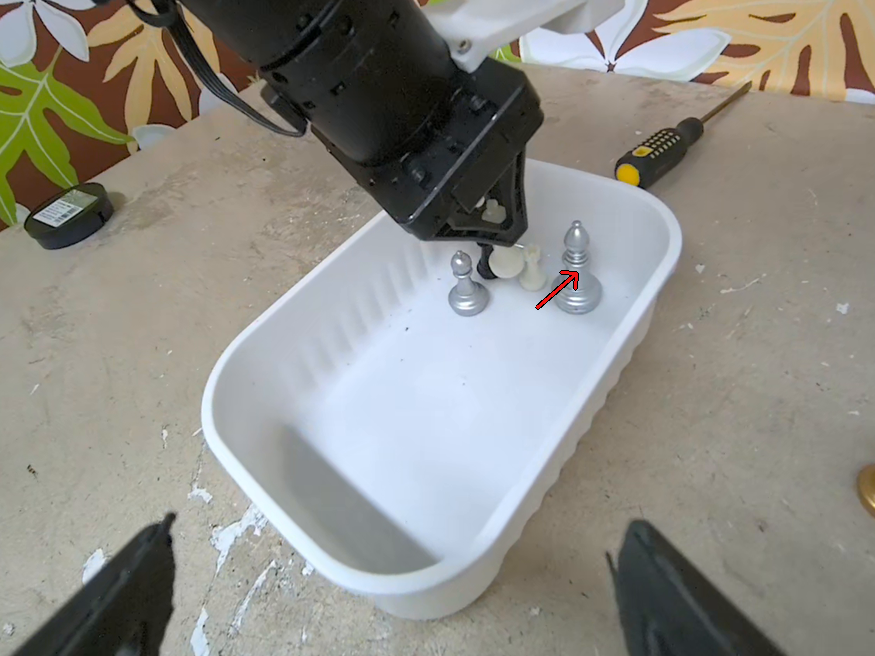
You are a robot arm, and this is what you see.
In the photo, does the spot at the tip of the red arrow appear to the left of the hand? no
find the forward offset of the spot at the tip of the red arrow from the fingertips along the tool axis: 21.1 cm
